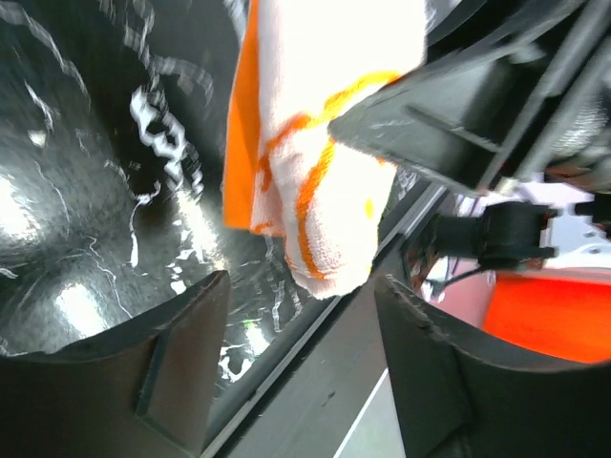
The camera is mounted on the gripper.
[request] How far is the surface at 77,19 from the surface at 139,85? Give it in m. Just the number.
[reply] 0.039
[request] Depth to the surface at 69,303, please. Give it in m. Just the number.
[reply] 0.187
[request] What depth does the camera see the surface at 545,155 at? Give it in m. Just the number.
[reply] 0.170
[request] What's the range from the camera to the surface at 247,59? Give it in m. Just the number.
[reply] 0.153
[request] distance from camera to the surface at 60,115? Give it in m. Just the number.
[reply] 0.180
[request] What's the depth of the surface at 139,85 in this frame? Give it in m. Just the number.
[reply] 0.209
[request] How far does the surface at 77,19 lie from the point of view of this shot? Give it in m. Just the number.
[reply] 0.184
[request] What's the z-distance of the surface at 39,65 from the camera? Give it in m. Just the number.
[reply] 0.173
